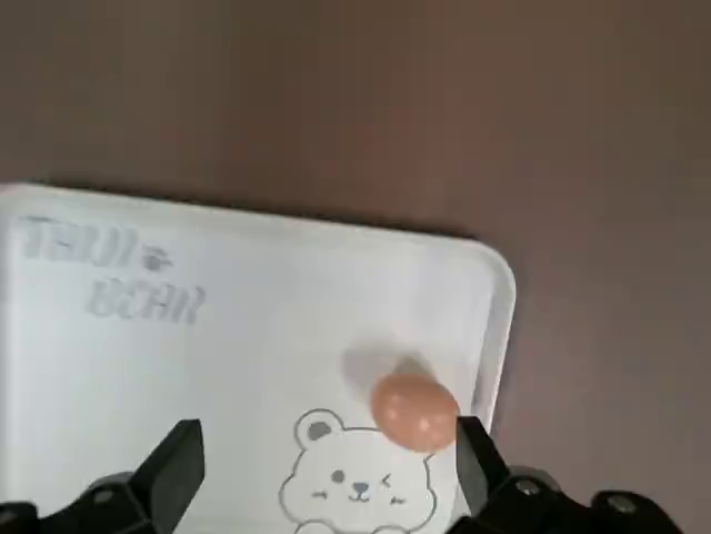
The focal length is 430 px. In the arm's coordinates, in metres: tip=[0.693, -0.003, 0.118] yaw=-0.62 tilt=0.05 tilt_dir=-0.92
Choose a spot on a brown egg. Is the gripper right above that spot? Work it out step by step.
Brown egg: at (413, 408)
Spot straight below the gripper: (335, 336)
Offset right in the picture ≈ 0.045 m
Offset up in the picture ≈ -0.038 m
Picture right, in the arm's axes = (cos(yaw), sin(yaw)) = (cos(-0.62), sin(-0.62)) = (0.814, -0.581)
Picture up, in the arm's axes = (-sin(yaw), cos(yaw)) = (0.581, 0.814)
Move = offset right × picture right + offset up × picture up = 0.045 × (0.814, -0.581) + (-0.038) × (0.581, 0.814) = (0.015, -0.057) m
Goal = tip + move = (0.693, -0.003) + (0.015, -0.057) = (0.708, -0.060) m
Length of the move = √(0.015² + (-0.057)²) = 0.059 m
Lined up (within 0.02 m)? 0.059 ≥ 0.02, so no
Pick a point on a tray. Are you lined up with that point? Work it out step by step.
Tray: at (153, 314)
Spot straight below the gripper: (335, 336)
Offset right in the picture ≈ -0.107 m
Offset up in the picture ≈ 0.016 m
Picture right, in the arm's axes = (cos(yaw), sin(yaw)) = (cos(-0.62), sin(-0.62)) = (0.814, -0.581)
Picture up, in the arm's axes = (-sin(yaw), cos(yaw)) = (0.581, 0.814)
Move = offset right × picture right + offset up × picture up = -0.107 × (0.814, -0.581) + 0.016 × (0.581, 0.814) = (-0.078, 0.075) m
Goal = tip + move = (0.693, -0.003) + (-0.078, 0.075) = (0.615, 0.072) m
Length of the move = √((-0.078)² + 0.075²) = 0.108 m
Lined up (within 0.02 m)? 0.108 ≥ 0.02, so no
